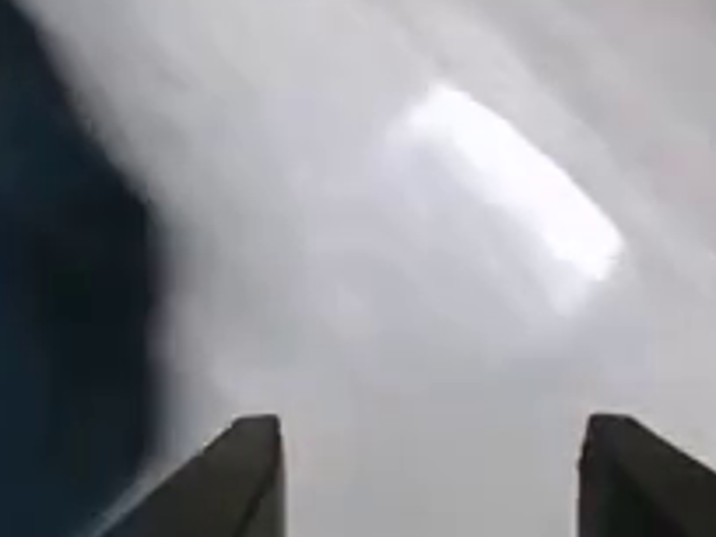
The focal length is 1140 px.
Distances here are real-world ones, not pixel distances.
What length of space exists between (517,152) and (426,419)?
8.3 cm

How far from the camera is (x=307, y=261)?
33.8 centimetres

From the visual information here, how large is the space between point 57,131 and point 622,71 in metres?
0.17

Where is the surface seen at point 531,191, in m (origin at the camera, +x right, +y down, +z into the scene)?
(0.050, -0.022, 0.334)

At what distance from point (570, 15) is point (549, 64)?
0.02m

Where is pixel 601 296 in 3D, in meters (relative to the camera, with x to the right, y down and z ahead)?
(0.070, 0.008, 0.328)

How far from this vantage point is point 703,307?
0.33 metres

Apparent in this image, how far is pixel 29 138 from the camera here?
342 millimetres

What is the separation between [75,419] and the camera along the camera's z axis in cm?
31.8

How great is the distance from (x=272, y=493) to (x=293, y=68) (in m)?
0.27

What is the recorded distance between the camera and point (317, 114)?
0.34m

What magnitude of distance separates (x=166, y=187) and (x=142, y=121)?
0.075 feet

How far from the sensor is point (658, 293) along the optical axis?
1.072 ft

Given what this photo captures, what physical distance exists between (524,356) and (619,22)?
0.337 ft

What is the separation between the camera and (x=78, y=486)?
0.32 meters

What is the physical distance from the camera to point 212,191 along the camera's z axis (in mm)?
344

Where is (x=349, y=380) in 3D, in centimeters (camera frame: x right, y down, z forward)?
(-0.3, 3.3, 33.2)

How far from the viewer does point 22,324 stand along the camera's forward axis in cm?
32.0
